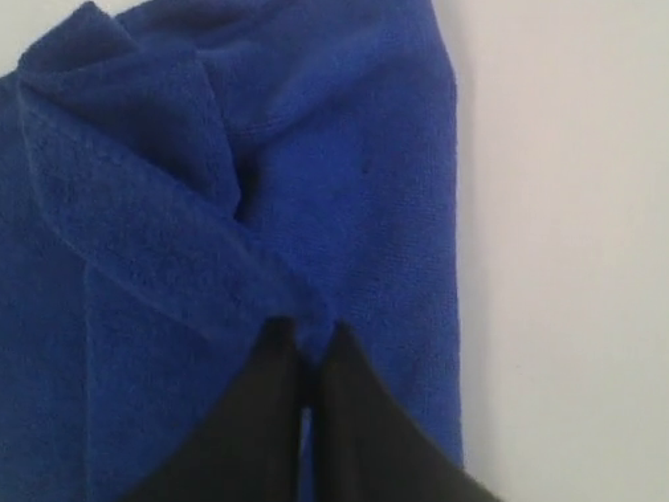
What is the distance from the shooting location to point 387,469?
0.244 feet

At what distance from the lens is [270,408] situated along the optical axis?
0.09 meters

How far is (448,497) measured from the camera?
0.227 ft

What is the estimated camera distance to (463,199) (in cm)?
21.2

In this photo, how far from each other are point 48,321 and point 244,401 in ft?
0.52

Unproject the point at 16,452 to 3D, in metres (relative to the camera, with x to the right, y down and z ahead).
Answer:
(-0.104, 0.066, 0.217)

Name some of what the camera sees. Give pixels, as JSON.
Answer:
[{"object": "blue towel", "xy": [174, 212]}]

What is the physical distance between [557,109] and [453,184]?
0.04 metres

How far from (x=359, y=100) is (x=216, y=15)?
5.7 centimetres

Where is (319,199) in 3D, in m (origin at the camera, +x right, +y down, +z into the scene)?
(-0.005, -0.016, 0.202)

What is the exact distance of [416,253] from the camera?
0.656 feet

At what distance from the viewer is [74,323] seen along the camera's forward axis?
219mm

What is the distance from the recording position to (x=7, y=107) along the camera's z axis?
0.22 meters

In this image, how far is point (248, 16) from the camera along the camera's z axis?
21.1 centimetres

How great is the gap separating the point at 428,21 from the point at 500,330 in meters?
0.10
